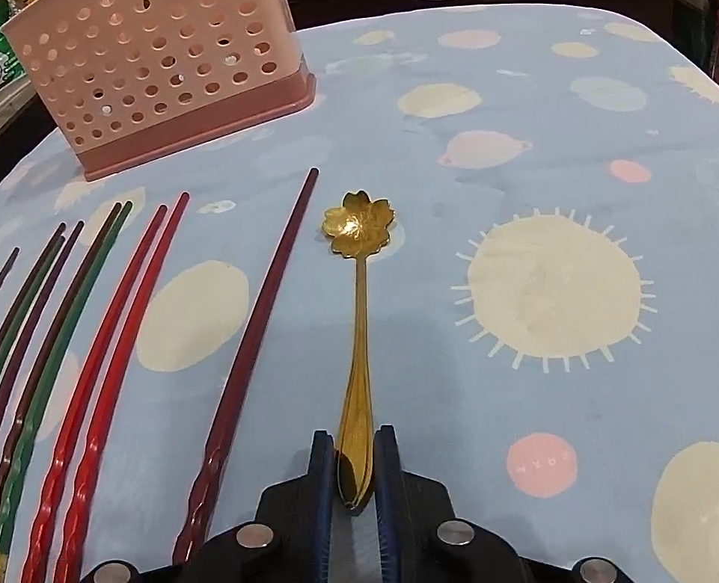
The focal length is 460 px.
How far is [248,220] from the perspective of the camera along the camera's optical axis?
213mm

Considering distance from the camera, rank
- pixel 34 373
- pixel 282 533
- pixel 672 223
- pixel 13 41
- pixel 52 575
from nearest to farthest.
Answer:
1. pixel 282 533
2. pixel 52 575
3. pixel 672 223
4. pixel 34 373
5. pixel 13 41

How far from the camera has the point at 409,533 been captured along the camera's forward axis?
0.257ft

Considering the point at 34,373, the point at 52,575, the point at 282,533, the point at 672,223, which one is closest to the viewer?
the point at 282,533

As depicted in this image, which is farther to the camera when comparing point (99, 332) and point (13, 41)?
point (13, 41)

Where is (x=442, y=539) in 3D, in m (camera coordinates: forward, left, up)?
(0.073, -0.015, -0.044)

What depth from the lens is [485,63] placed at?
28.0 centimetres

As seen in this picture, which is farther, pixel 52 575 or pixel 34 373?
pixel 34 373

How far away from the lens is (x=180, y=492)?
0.427ft

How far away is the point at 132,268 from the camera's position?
208 millimetres

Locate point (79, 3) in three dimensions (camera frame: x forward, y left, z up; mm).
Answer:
(206, 170, 183)

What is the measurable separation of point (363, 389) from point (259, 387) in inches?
1.45

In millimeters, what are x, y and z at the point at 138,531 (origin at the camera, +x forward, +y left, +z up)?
(123, 72, -76)

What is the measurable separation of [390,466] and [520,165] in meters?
0.151

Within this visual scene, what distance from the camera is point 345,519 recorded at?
11.5cm

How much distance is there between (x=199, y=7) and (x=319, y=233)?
6.65 inches

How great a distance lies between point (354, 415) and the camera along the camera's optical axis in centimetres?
13.2

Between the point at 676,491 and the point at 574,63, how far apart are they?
0.908 feet

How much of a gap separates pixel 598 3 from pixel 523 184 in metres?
0.645

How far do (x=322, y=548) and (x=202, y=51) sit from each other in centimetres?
27.8

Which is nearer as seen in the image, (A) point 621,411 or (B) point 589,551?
(B) point 589,551

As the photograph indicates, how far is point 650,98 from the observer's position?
222mm

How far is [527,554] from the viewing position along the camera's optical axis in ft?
0.321
